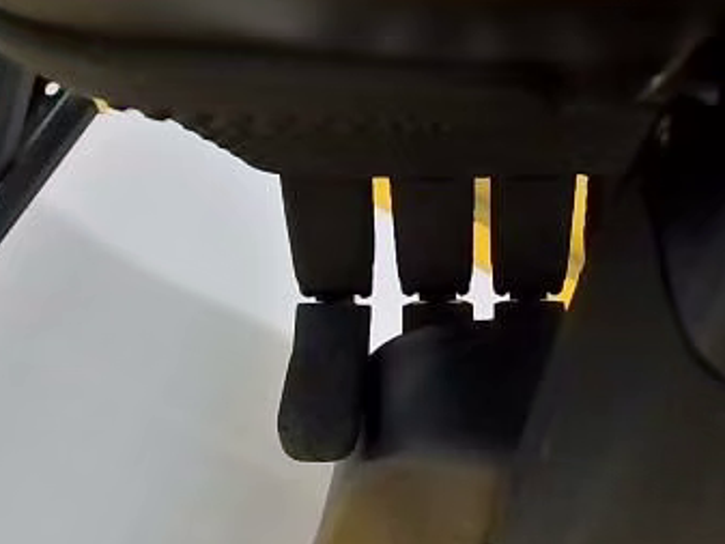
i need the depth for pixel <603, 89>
56 mm
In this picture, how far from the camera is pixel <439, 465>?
95 mm
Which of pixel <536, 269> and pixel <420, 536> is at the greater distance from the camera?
pixel <536, 269>
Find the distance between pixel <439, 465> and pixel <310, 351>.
37 mm
